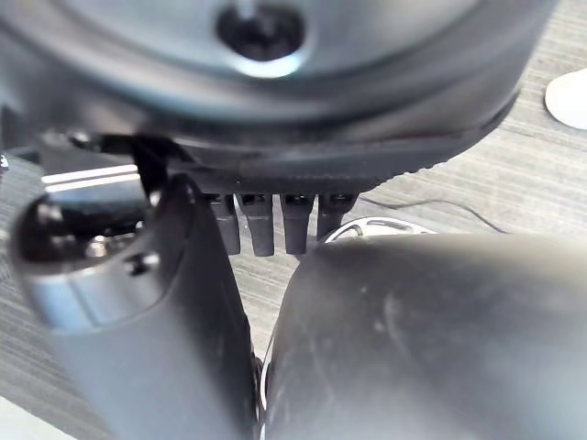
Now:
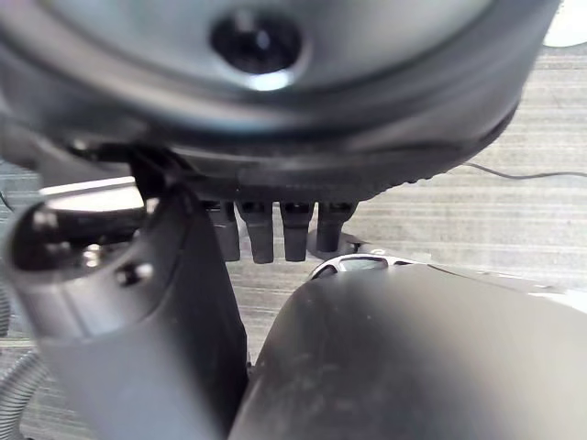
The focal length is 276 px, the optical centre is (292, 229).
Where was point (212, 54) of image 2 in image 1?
moved
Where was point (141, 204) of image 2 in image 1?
moved
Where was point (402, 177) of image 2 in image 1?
on the gripper
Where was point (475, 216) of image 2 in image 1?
hidden
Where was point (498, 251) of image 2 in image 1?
hidden
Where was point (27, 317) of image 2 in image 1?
on the gripper
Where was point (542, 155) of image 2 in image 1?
[534, 219]
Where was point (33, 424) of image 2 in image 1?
out of view
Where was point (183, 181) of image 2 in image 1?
on the gripper
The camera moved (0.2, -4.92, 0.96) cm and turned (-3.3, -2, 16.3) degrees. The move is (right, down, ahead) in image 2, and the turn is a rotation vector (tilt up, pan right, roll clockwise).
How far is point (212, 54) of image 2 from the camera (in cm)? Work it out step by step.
In image 1: it moved, so can't triangulate
Depth: about 4.5 cm
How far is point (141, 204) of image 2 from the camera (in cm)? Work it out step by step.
In image 1: it moved, so can't triangulate
Depth: about 5.3 cm
